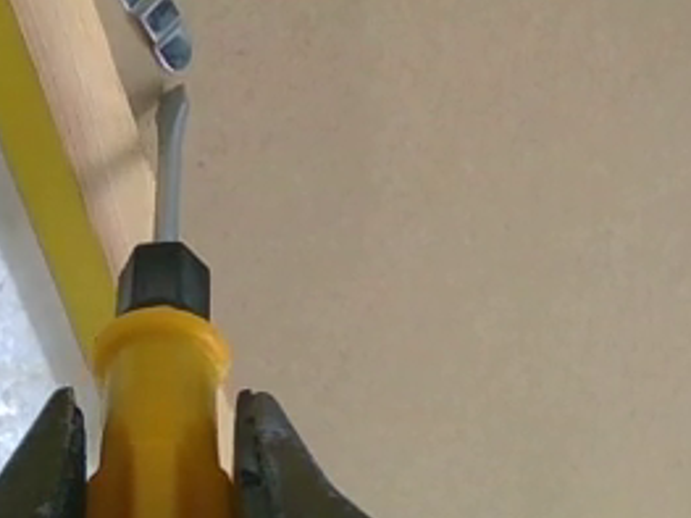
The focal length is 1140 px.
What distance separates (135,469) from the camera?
0.123 metres

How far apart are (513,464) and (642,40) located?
0.393 feet

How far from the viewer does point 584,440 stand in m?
0.336

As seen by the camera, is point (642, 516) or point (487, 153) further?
point (642, 516)

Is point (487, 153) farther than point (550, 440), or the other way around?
point (550, 440)

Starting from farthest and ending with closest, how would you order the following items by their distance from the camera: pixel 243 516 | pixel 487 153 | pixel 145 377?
pixel 487 153 → pixel 145 377 → pixel 243 516

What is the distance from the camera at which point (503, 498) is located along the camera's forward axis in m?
0.311

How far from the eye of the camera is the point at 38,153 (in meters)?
0.188

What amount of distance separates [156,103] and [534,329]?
139mm

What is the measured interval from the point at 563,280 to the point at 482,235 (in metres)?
0.040

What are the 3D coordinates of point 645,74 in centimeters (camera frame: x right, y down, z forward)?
(8.0, -5.0, 32.8)

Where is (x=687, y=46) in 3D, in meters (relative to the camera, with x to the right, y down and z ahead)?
(0.095, -0.060, 0.342)

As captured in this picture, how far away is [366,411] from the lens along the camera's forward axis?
264 mm

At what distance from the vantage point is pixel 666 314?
14.12 inches

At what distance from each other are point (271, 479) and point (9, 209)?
9.8 cm

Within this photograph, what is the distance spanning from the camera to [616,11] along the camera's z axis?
312 millimetres

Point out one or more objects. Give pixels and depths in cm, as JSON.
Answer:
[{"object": "small metal clip", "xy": [151, 9], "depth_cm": 20.0}, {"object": "yellow-handled screwdriver", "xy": [161, 514], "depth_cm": 11.8}]

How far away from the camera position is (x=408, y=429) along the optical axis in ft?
0.905
